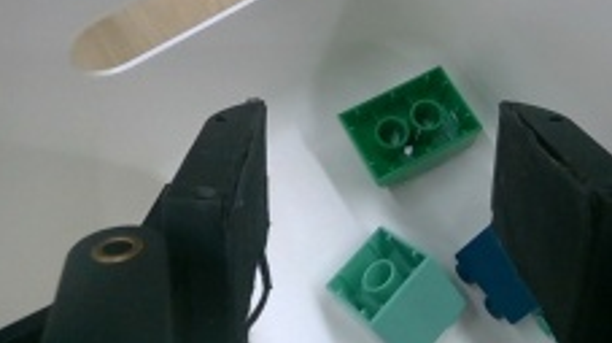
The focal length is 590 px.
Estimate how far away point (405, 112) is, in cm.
23.5
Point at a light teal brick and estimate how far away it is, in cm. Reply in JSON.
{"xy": [397, 293], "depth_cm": 19.9}
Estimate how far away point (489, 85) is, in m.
0.232
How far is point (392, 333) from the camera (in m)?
0.198
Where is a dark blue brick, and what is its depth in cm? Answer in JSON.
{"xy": [492, 279], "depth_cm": 21.2}
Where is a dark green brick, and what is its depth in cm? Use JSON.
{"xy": [408, 122], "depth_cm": 23.1}
